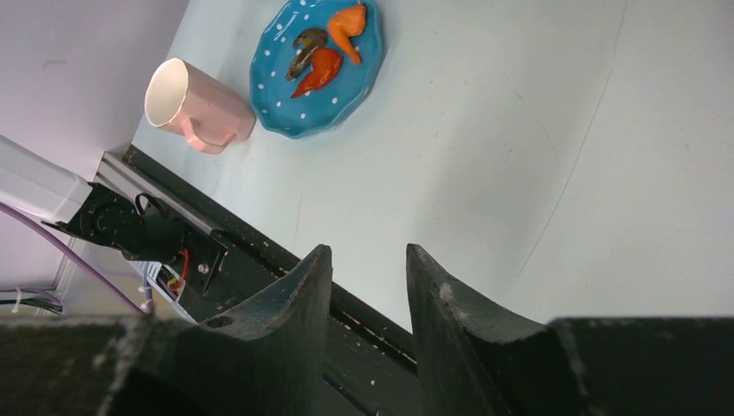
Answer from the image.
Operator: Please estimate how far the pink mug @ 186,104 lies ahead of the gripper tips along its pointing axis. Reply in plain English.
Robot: The fingertips would draw level with the pink mug @ 186,104 after a forward move of 0.267 m.
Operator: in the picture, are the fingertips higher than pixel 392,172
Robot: No.
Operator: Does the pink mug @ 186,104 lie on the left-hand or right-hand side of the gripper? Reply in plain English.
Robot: Relative to my fingers, the pink mug @ 186,104 is on my left.
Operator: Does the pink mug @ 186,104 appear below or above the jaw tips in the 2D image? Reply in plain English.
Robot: In the 2D image, the pink mug @ 186,104 is above the jaw tips.
